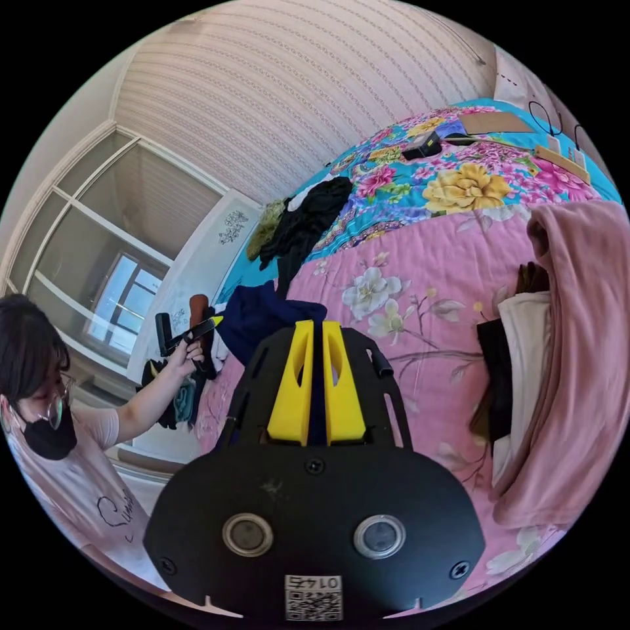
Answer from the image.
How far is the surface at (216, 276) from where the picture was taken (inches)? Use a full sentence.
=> Along the camera's viewing axis, the surface at (216, 276) is 47.0 inches out.
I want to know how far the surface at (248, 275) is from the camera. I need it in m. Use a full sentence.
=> The surface at (248, 275) appears at a camera distance of 0.962 metres.
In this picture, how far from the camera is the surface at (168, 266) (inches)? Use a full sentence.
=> The distance between the lens and the surface at (168, 266) is 40.9 inches.
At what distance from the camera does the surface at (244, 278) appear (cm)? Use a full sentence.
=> Measured from the camera, the surface at (244, 278) is 101.6 centimetres away.
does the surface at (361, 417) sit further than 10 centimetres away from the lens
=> No
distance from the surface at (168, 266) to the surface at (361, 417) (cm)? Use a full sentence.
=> A straight line from the surface at (168, 266) to the surface at (361, 417) would be 152.0 centimetres long.
